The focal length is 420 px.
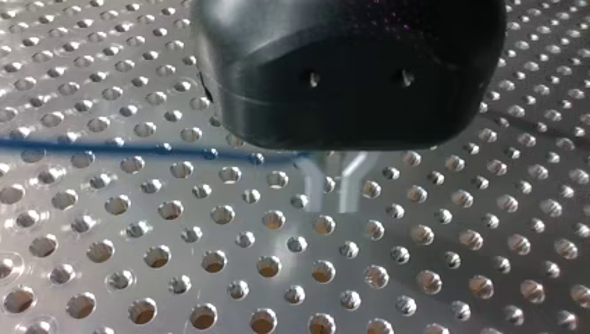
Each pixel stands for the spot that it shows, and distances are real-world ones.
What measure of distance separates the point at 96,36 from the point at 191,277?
14.7cm

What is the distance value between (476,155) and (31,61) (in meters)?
0.21

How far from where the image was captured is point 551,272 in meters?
0.16

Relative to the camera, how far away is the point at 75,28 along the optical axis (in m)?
0.22

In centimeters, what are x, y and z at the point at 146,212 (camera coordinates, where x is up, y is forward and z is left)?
(-1.2, 16.1, 5.8)

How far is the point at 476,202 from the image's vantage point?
0.18 metres

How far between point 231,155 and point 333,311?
0.08 meters

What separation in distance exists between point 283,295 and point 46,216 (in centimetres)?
9.2

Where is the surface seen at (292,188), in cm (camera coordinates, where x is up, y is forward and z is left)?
(-0.3, 17.4, 0.3)

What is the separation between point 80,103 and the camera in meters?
0.19

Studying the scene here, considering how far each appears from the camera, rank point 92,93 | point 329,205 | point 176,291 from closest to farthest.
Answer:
point 176,291, point 329,205, point 92,93

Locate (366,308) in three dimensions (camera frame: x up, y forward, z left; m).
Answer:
(-0.045, 0.148, -0.023)

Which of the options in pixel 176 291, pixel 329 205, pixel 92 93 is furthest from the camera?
pixel 92 93

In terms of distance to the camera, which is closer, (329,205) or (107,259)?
(107,259)

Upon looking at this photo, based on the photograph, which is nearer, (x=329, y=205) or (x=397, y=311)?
(x=397, y=311)

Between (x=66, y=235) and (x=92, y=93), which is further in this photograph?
(x=92, y=93)

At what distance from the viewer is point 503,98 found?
0.22 m

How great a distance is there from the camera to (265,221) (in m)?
0.17

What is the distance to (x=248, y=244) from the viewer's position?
0.16 metres

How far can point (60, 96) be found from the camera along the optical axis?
192 millimetres

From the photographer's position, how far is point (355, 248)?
16.1 cm

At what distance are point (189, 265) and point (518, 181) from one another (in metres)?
0.14

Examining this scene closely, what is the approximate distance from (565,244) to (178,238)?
15.3cm
